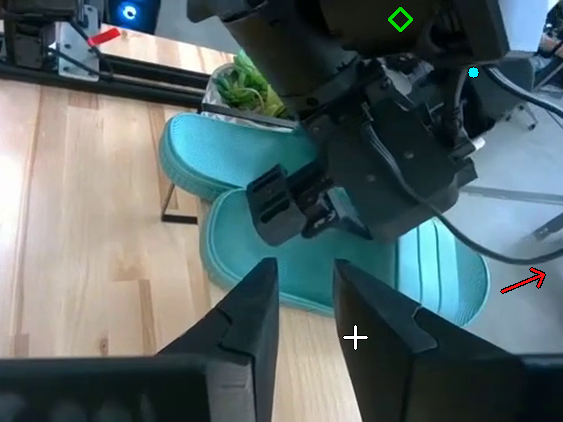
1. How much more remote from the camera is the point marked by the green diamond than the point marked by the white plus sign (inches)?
About 2.2 inches.
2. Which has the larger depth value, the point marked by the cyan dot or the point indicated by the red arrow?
The point indicated by the red arrow.
